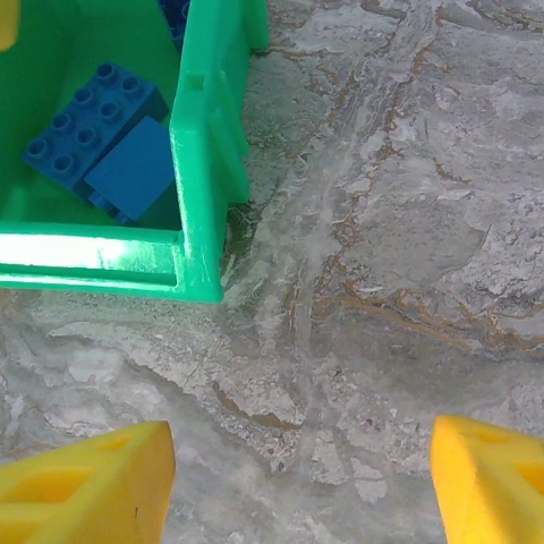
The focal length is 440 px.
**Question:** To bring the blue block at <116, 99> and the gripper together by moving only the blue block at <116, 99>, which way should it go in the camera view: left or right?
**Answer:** Right.

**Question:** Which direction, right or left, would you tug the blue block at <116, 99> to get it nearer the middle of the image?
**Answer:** Right.

